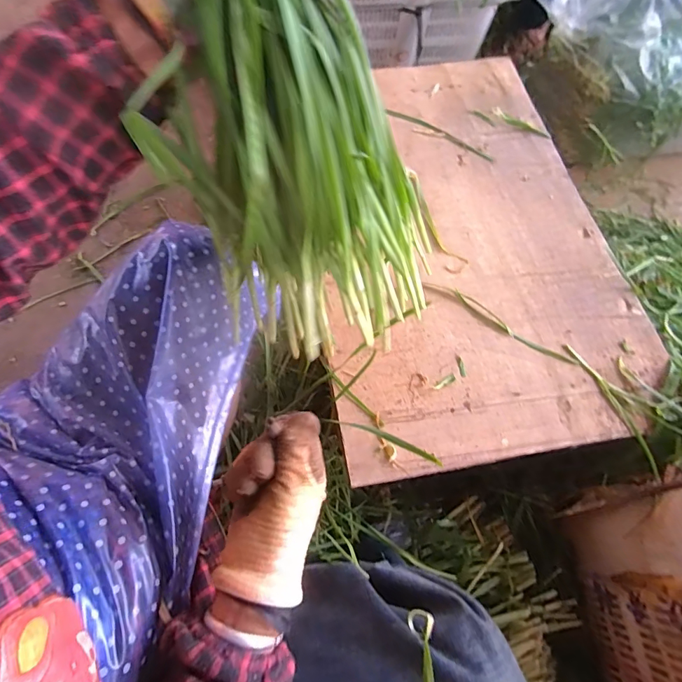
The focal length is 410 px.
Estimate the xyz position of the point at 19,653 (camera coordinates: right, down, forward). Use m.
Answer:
(-0.156, 0.150, 0.201)

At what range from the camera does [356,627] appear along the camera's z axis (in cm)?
32.8

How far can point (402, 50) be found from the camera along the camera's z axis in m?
0.969

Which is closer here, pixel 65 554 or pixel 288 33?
pixel 288 33

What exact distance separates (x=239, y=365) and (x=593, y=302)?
50.3 centimetres

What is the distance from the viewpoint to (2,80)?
20.0 cm

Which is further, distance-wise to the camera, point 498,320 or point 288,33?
point 498,320

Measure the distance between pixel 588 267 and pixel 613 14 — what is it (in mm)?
668

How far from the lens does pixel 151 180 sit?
89.6cm

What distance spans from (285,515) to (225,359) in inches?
7.61

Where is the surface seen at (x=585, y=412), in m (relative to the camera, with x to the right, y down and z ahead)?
(0.307, 0.087, 0.538)

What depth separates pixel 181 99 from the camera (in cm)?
23.3

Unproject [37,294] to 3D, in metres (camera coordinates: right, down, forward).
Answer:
(-0.637, -0.101, 0.820)

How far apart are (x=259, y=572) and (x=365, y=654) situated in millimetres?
101

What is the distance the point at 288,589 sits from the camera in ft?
0.989

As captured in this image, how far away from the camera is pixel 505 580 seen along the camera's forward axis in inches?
22.67

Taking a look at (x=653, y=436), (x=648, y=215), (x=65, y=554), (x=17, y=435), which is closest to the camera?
(x=65, y=554)

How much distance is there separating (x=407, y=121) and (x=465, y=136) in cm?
10.7

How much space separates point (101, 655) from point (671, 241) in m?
1.203

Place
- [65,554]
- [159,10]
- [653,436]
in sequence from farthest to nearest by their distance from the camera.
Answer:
[653,436] → [65,554] → [159,10]

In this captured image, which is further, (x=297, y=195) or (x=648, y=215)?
(x=648, y=215)

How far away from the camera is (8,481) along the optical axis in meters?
0.321

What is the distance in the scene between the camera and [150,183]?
901 millimetres
